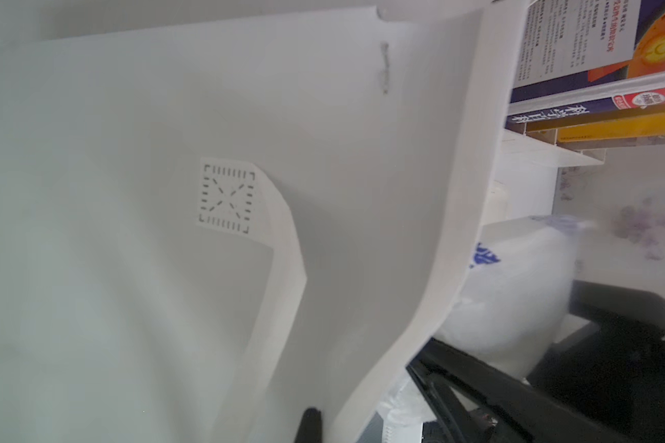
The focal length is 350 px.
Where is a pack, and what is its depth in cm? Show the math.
Position in the image: (515, 297)
Endpoints: (483, 362), (550, 215)
Size in the image = √((550 - 483)² + (362 - 215)²) = 162 px
True size ≈ 5.5 cm
Distance from the camera = focal length · true size / size in the image = 350 · 5.5 / 162 = 11.9 cm
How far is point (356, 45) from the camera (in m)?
0.084
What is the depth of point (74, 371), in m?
0.157
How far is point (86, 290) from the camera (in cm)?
15.1
